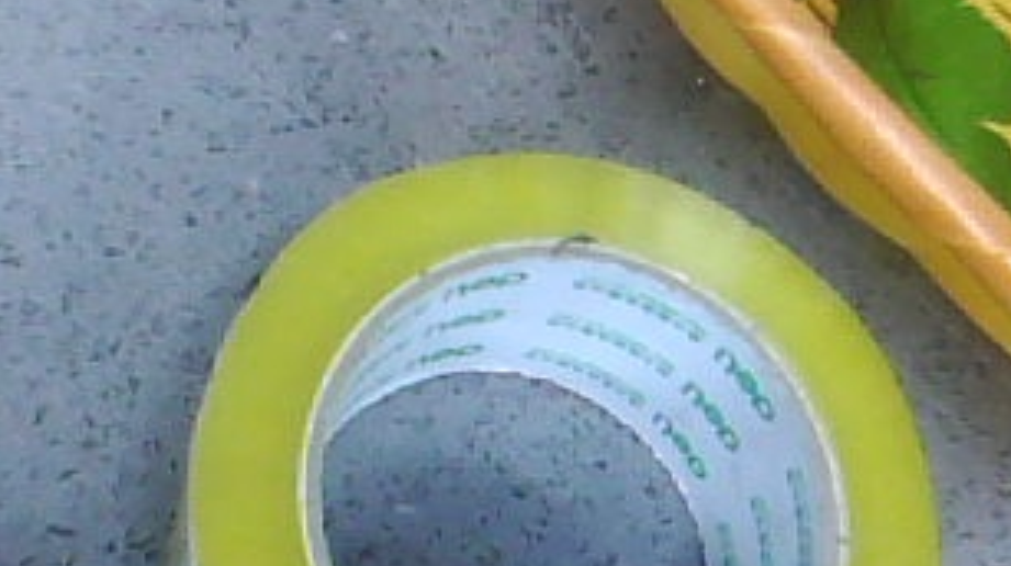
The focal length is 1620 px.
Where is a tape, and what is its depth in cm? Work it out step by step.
Position in the image: (581, 274)
Opposite edges: (179, 539), (936, 539)
Span in pixels = 936 − 179 = 757 px
Actual span ≈ 11.1 cm
Distance from the camera = focal length × actual span ÷ span in pixels = 1620 × 11.1 ÷ 757 = 23.8 cm
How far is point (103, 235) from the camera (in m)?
0.268
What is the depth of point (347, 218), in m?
0.235
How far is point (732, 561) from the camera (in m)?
0.268
